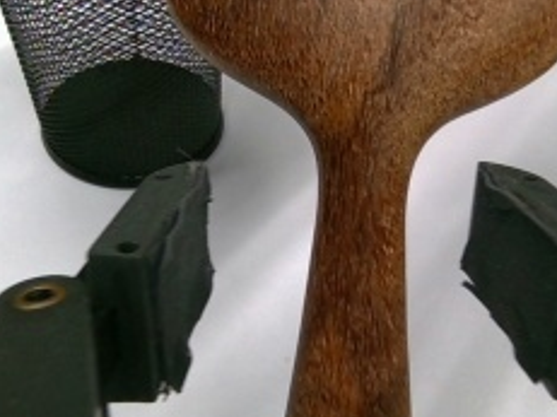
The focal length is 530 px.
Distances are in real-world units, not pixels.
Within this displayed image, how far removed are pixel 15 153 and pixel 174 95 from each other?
0.09m

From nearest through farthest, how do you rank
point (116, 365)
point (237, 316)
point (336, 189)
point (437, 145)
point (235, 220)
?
point (116, 365), point (336, 189), point (237, 316), point (235, 220), point (437, 145)

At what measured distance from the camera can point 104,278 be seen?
2.89 inches

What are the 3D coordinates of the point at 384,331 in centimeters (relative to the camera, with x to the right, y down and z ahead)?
(1.9, 2.2, 9.1)

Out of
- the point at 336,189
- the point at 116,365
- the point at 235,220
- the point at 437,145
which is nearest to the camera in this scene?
the point at 116,365

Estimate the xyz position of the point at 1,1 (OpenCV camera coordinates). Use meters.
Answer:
(-0.094, -0.071, 0.182)

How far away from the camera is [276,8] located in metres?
0.09

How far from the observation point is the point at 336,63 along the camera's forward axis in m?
0.10

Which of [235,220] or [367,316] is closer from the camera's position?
[367,316]

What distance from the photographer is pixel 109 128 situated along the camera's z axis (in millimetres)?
209

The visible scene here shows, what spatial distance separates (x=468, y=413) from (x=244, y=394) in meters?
0.08

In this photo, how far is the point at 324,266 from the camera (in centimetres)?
9.6

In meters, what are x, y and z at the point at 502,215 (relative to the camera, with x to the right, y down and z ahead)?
(0.039, 0.001, 0.089)

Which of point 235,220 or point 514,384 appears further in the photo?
point 235,220

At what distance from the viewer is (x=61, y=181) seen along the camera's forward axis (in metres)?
0.23

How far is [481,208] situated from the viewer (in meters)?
0.10

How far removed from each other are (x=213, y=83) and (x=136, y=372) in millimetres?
162

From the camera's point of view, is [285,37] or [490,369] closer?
[285,37]

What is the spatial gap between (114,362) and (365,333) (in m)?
0.04

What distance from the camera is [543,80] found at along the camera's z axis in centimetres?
31.0

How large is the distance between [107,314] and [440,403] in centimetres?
14.9

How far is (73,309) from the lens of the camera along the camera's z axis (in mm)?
69

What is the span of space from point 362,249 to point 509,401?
13.4 cm
